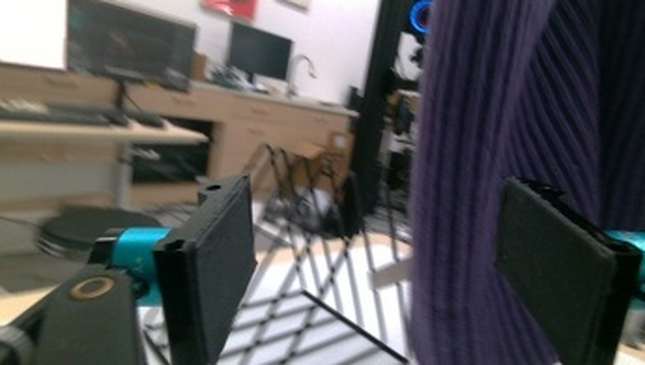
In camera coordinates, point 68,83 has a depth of 230.0 centimetres.
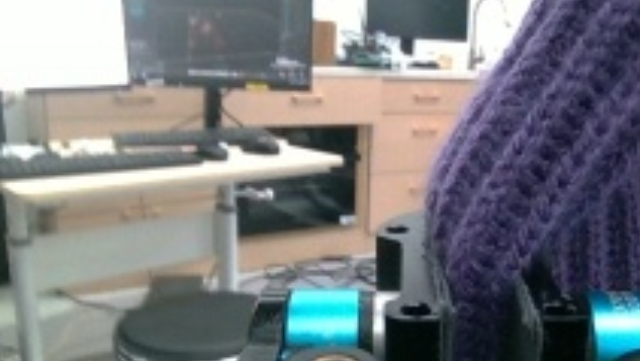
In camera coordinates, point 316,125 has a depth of 288.1 centimetres.
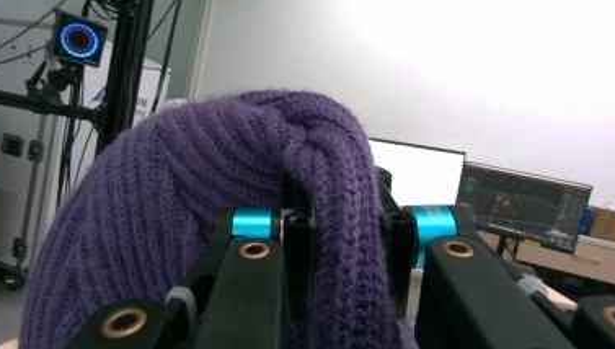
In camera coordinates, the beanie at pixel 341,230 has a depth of 8.3 centimetres.
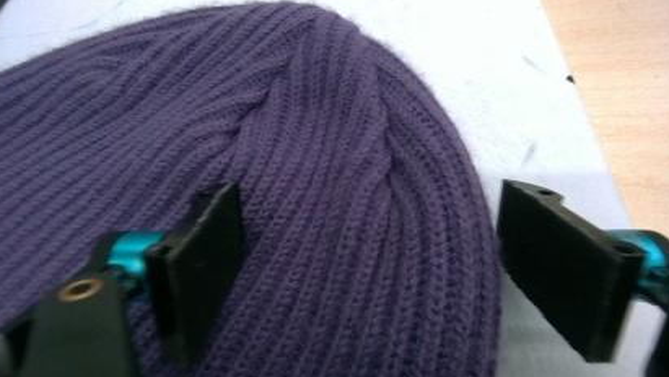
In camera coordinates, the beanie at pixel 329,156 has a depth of 9.2 centimetres.
